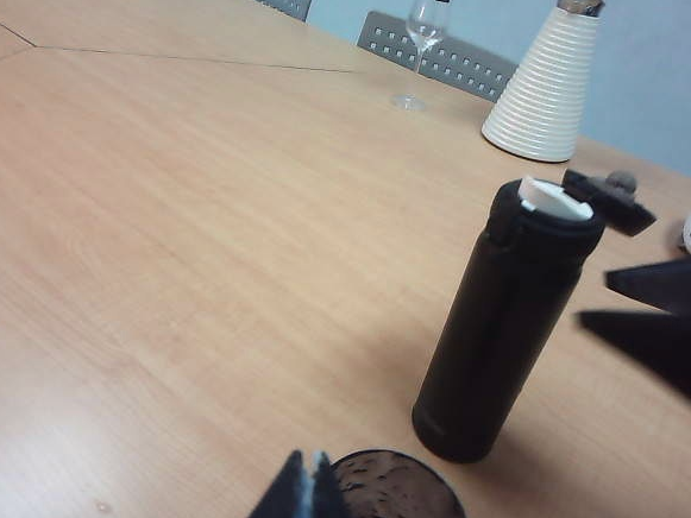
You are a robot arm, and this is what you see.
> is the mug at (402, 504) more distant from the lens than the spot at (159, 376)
no
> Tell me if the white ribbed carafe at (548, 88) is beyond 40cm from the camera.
yes
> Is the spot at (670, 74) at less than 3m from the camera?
yes
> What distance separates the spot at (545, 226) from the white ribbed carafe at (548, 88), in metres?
about 0.672m
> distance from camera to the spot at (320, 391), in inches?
about 16.6in
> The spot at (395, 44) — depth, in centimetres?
about 128.0cm
